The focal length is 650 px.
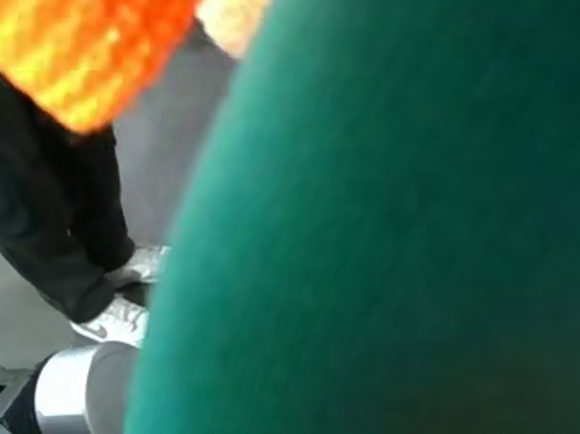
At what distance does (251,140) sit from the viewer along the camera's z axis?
4.8cm

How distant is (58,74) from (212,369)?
32mm

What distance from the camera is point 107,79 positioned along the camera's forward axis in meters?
0.062

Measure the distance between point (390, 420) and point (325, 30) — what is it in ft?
0.103

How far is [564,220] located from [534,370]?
15 millimetres

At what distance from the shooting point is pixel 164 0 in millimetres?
60

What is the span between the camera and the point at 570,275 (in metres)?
0.053

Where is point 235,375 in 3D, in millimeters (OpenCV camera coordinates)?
(-4, 13, 51)

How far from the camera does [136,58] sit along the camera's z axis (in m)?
0.061

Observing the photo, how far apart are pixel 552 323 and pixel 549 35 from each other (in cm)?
2.3

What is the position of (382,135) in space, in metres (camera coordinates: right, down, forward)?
(0.006, -0.006, 0.046)

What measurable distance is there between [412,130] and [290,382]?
0.022m

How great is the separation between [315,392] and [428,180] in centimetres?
1.9

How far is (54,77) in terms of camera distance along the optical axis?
0.061 m

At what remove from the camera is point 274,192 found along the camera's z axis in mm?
48

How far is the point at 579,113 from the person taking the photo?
4.6cm

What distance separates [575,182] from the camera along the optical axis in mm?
48

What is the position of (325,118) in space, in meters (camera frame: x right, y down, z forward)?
(0.002, -0.007, 0.047)
